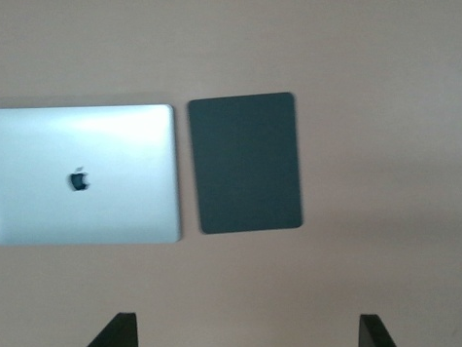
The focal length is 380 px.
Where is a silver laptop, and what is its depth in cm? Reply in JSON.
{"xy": [70, 174], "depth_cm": 58.0}
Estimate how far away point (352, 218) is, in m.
0.59
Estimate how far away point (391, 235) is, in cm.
60.0
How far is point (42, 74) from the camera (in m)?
0.56
